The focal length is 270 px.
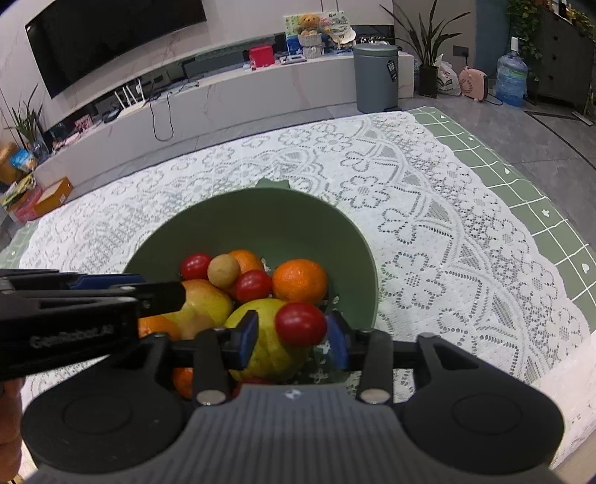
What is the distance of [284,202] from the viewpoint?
238mm

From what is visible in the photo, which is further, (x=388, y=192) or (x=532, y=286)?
(x=388, y=192)

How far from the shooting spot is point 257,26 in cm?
131.4

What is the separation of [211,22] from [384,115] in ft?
4.992

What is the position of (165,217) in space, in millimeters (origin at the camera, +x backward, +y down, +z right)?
(-376, -49, -187)

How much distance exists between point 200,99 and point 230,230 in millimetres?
1514

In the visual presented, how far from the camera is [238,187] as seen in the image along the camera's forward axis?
1.291 ft

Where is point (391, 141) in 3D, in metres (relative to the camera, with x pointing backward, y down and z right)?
(-0.415, -0.180, 0.160)

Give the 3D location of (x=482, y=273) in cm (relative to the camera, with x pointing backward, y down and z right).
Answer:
(-23.7, 2.3, 19.2)

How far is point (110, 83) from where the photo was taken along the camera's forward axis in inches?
52.77

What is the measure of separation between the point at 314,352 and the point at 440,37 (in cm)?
196.6

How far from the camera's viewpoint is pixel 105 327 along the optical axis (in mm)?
84

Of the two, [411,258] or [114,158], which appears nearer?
[411,258]

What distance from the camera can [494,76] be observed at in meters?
1.572

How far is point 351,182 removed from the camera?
35.9 centimetres

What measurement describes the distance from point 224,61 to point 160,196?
5.281 feet

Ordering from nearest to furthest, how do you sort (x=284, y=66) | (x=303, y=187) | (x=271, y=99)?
(x=303, y=187), (x=284, y=66), (x=271, y=99)

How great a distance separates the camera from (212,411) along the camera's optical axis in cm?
5.0

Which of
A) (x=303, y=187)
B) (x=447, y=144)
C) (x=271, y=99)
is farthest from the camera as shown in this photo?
(x=271, y=99)

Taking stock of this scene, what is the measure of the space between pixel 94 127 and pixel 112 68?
16.99 inches

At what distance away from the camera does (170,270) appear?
9.50 inches

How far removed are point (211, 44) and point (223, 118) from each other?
53.7cm

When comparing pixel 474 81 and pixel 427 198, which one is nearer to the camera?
pixel 427 198
